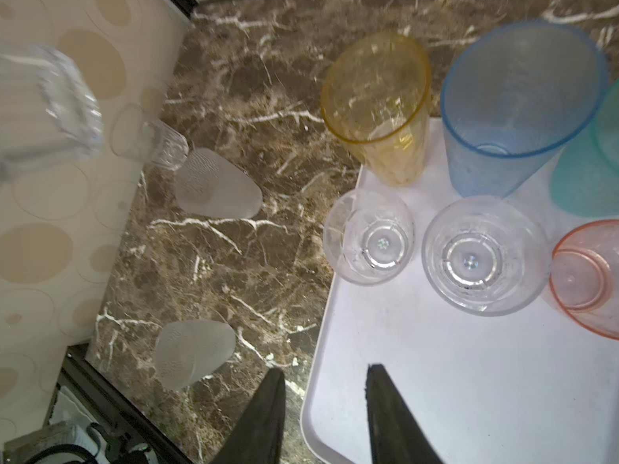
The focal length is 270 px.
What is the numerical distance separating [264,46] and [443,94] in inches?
15.49

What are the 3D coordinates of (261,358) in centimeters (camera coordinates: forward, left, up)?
(36.9, 6.4, -16.2)

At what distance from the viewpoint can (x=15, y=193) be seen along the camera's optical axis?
472 mm

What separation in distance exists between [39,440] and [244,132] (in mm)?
598

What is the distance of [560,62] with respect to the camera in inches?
5.93

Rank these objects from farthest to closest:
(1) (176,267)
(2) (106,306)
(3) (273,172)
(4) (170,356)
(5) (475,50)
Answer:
1. (2) (106,306)
2. (1) (176,267)
3. (3) (273,172)
4. (4) (170,356)
5. (5) (475,50)

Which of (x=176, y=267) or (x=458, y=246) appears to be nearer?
(x=458, y=246)

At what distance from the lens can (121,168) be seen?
1.938ft

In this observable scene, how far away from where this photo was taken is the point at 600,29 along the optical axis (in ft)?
0.804

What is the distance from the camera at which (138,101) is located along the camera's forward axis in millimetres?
586

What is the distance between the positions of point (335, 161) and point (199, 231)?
25.9 cm

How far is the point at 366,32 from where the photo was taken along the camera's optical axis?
0.370 m

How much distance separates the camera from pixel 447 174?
0.951 feet

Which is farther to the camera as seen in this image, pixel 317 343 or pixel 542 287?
pixel 317 343

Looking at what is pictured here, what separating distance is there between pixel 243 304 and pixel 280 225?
4.75 inches

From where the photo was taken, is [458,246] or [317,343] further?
[317,343]

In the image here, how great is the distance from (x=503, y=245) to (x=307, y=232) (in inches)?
8.89

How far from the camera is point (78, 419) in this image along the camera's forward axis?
1.709 ft

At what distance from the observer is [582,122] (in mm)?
132

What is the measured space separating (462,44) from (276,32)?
0.297 m

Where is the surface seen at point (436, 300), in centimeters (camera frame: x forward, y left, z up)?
(27.7, -13.6, -6.9)

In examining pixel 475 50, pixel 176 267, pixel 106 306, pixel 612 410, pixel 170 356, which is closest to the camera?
pixel 475 50

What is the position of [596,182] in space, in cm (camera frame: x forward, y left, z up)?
(16.1, -18.8, 3.1)
